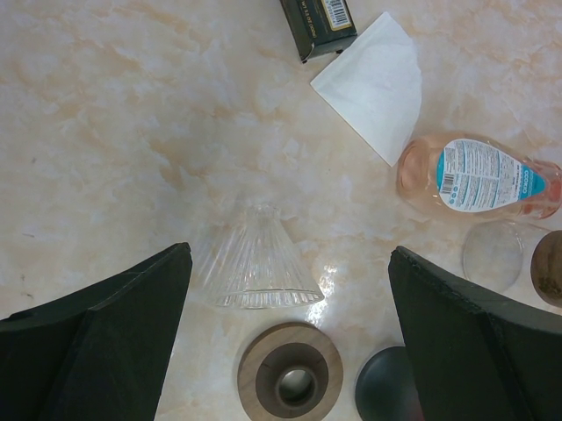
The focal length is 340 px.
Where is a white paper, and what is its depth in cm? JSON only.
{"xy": [371, 83], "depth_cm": 34.3}
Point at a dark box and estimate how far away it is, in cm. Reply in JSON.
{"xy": [322, 28], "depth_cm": 29.4}
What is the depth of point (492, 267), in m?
0.38
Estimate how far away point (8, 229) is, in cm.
27.2
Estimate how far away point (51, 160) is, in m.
0.28
